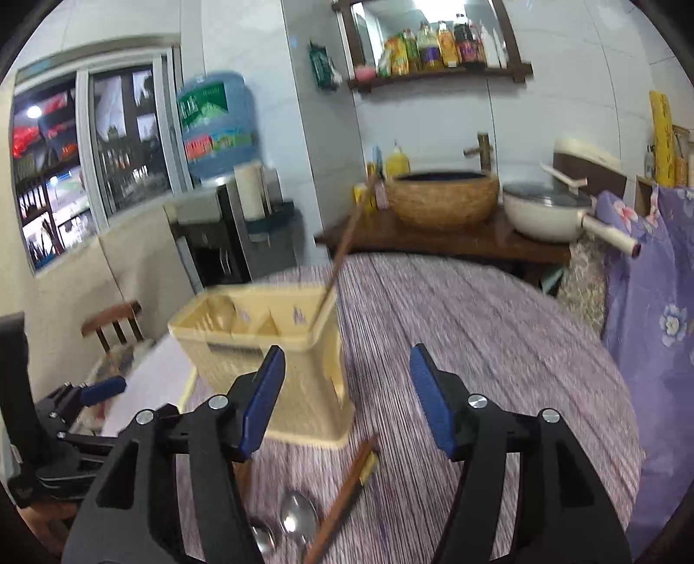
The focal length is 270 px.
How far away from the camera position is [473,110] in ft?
2.632

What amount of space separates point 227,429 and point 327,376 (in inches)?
5.04

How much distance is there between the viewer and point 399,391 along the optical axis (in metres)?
0.291

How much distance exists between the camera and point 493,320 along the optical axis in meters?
0.365

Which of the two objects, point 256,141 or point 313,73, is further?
point 256,141

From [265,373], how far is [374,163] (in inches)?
43.95

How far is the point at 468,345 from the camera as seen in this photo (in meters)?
0.332

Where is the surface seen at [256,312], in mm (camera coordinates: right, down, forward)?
(-87, 30, 246)

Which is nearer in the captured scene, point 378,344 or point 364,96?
point 378,344

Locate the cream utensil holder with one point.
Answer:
(261, 349)

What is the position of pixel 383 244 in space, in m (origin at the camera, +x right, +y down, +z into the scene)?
(0.109, -0.106, 0.767)

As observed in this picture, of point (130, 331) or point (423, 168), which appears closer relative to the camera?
point (130, 331)

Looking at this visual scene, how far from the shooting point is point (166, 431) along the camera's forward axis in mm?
64

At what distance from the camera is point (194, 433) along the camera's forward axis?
0.198ft

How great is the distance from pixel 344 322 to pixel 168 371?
0.321m

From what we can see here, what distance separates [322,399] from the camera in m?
0.194

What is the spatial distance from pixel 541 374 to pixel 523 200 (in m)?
0.472

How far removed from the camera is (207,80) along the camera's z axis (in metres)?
0.598
